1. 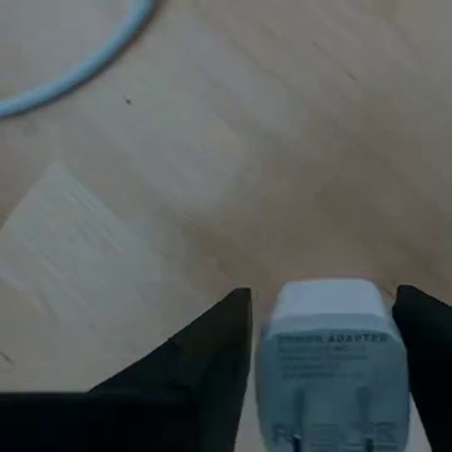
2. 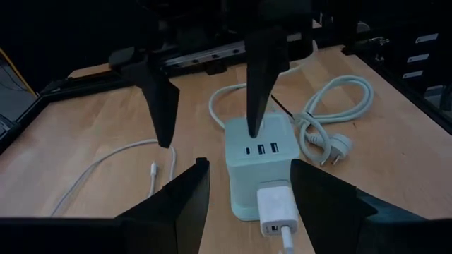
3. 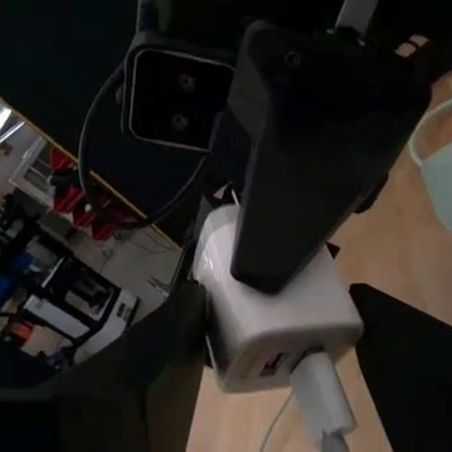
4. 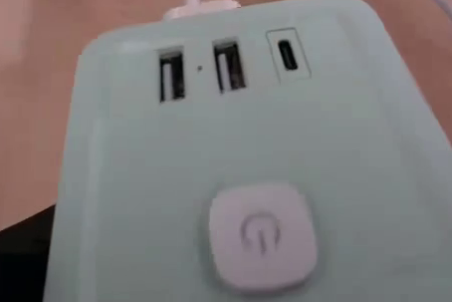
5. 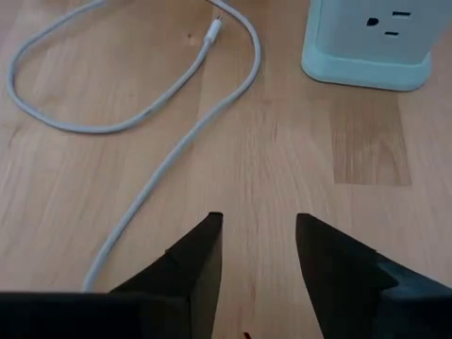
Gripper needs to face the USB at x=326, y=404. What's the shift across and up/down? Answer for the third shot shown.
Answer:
10 mm to the right, 12 mm down
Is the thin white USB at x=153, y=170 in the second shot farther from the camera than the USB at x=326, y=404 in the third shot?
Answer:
yes
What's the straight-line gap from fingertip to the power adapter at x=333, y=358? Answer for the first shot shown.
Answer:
30 mm
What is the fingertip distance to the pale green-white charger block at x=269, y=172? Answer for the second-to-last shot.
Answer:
58 mm
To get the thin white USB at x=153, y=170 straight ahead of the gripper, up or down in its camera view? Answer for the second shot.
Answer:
down
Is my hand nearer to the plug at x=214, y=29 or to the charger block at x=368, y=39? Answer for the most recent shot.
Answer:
the charger block
